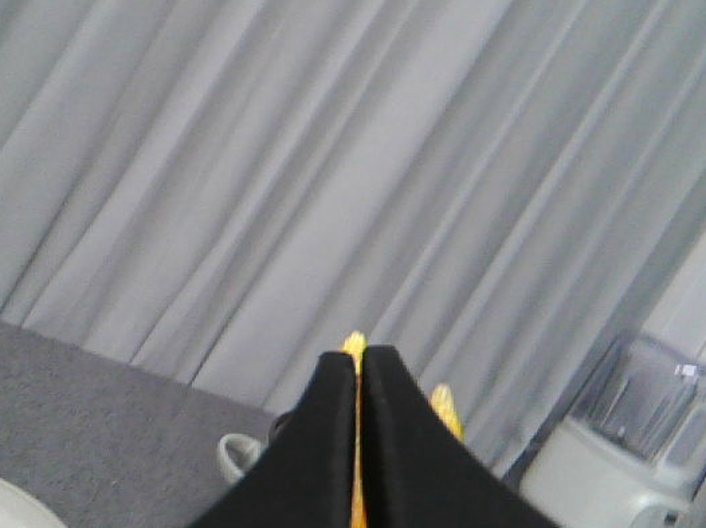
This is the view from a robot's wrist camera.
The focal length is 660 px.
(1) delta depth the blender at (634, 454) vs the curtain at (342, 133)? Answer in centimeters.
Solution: About 17.1 cm
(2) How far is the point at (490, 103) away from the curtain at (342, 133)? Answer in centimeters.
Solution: About 22.0 cm
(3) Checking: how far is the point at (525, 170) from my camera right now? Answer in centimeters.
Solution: About 96.0 cm
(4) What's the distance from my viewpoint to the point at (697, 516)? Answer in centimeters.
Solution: About 136.5 cm
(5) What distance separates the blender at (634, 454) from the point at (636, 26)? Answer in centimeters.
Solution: About 63.7 cm
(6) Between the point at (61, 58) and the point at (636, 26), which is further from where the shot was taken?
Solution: The point at (636, 26)
